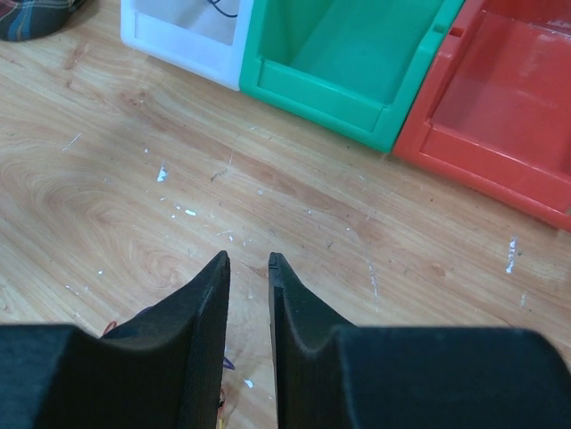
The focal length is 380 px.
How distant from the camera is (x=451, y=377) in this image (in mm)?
32

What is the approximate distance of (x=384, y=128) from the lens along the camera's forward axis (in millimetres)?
249

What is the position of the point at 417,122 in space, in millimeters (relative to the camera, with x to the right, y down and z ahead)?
(81, -56, 238)

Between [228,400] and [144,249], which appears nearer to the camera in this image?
[228,400]

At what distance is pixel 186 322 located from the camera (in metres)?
0.080

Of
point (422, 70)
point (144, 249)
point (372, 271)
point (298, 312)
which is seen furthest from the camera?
point (144, 249)

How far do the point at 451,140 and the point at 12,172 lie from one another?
34.3 cm

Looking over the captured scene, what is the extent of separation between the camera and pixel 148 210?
0.289 m

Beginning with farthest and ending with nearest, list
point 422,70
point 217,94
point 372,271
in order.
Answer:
point 217,94
point 372,271
point 422,70

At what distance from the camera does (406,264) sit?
0.257m

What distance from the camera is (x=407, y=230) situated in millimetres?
265

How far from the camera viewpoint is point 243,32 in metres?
0.264

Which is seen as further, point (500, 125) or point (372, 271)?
point (500, 125)

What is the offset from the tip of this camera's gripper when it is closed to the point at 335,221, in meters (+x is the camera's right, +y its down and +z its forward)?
(0.048, -0.014, 0.123)

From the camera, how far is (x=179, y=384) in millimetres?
61

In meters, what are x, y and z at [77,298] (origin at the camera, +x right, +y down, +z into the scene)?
(-0.151, 0.061, 0.269)

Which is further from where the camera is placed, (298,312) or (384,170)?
(384,170)

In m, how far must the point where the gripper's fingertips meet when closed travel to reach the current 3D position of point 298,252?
0.120

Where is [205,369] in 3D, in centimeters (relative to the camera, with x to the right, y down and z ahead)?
(-1.8, 3.5, 8.7)

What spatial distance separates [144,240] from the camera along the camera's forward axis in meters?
0.280

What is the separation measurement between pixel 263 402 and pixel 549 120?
0.277 meters

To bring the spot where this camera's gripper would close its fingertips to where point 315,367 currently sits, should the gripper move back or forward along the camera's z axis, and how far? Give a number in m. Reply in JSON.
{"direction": "back", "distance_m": 0.105}

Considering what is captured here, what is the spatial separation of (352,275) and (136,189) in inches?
7.01

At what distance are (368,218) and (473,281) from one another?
3.03 inches

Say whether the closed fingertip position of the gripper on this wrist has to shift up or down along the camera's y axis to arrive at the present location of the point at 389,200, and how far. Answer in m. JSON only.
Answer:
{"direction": "up", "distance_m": 0.028}

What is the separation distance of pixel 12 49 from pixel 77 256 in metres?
0.245

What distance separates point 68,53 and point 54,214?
0.557ft
